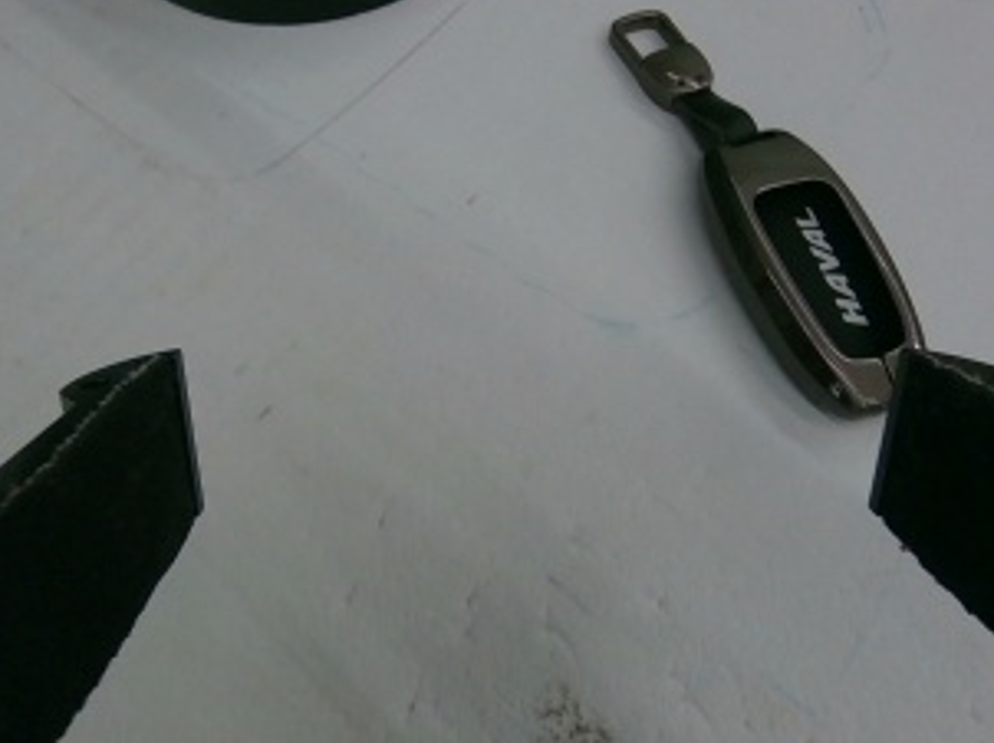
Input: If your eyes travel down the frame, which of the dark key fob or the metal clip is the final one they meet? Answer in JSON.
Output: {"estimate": "the dark key fob"}
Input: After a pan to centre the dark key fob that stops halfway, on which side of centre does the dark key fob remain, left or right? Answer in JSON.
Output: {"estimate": "right"}
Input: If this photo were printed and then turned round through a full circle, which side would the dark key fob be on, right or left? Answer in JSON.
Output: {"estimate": "right"}
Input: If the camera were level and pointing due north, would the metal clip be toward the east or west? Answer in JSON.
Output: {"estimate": "east"}
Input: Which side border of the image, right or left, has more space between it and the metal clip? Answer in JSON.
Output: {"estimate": "left"}
